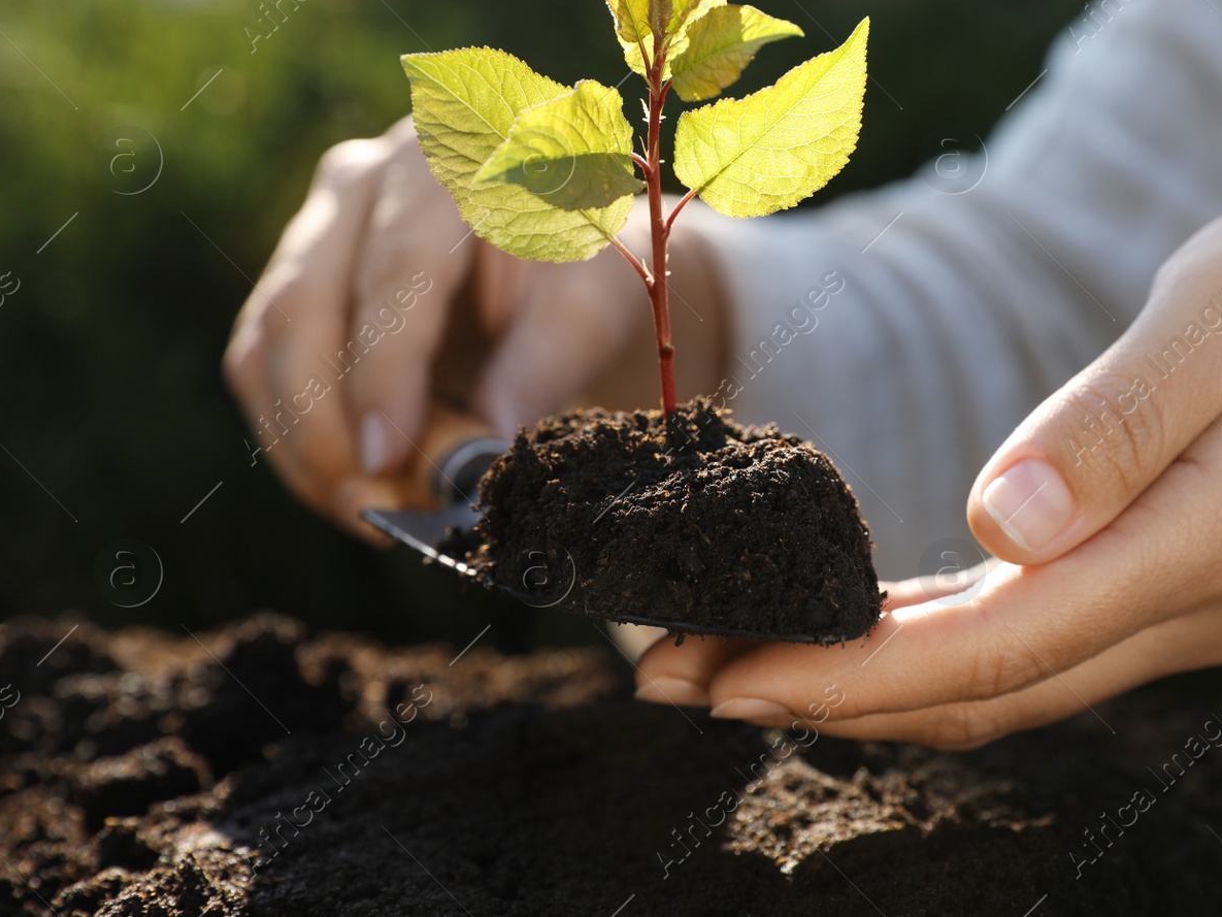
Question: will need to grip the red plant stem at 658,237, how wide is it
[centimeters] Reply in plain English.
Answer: A gripper closing on the red plant stem at 658,237 needs an opening of about 0.4 cm.

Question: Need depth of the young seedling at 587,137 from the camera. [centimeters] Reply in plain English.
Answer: In this image, the depth of the young seedling at 587,137 is roughly 29.5 cm.

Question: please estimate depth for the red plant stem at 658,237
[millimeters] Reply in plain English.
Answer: The red plant stem at 658,237 is at a depth of 317 mm.

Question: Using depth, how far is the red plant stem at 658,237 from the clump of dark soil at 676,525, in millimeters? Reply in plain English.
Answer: Measured in 3D, the distance from the red plant stem at 658,237 to the clump of dark soil at 676,525 is 66 mm.

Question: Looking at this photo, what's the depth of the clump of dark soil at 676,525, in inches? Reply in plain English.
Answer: The camera sees the clump of dark soil at 676,525 at a depth of 11.6 in.

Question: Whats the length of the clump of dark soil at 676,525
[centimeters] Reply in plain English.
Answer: Measured along its longest side, the clump of dark soil at 676,525 is about 8.3 cm.

